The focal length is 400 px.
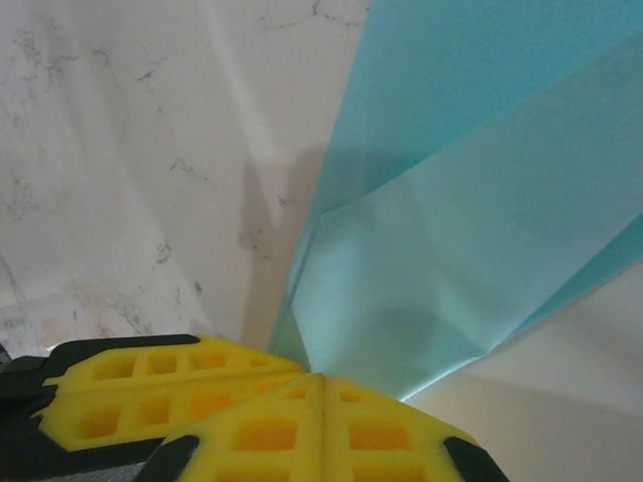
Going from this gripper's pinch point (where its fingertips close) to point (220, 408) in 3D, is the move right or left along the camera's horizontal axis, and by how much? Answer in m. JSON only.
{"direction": "left", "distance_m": 0.026}

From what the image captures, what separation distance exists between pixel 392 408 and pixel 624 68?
0.07 meters

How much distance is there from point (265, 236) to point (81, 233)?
0.482 ft

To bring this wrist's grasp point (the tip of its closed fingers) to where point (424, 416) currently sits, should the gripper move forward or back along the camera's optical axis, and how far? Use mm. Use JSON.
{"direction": "back", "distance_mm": 22}

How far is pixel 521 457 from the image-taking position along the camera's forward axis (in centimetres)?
8.2

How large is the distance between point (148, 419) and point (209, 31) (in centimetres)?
11.7

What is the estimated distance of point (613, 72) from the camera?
64 mm

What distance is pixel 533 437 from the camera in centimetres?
8.0

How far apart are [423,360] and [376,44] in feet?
0.24

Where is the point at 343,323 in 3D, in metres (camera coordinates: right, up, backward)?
(0.006, -0.021, -0.106)

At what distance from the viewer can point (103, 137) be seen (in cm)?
18.6

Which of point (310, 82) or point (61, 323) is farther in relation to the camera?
point (61, 323)

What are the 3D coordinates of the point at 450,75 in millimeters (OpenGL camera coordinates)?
(27, 35, -81)

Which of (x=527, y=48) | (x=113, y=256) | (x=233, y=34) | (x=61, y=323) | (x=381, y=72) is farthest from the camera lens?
(x=61, y=323)

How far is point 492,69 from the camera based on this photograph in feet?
0.25

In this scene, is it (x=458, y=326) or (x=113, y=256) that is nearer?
(x=458, y=326)

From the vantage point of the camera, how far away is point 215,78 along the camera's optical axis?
0.426ft

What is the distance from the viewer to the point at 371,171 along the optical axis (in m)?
0.10

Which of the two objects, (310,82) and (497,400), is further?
(310,82)

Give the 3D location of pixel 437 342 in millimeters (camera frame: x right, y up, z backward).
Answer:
(26, -22, -89)

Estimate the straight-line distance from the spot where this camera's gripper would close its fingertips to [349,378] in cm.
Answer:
1.5

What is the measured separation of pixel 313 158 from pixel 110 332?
163 millimetres

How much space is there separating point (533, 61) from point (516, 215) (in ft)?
0.09

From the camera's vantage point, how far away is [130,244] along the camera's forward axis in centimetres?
18.1

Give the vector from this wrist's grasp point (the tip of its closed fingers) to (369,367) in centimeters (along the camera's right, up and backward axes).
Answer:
(1.2, 0.4, -0.9)

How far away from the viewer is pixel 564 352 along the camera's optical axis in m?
0.07

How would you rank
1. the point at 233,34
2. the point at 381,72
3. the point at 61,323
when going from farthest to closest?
the point at 61,323 → the point at 233,34 → the point at 381,72
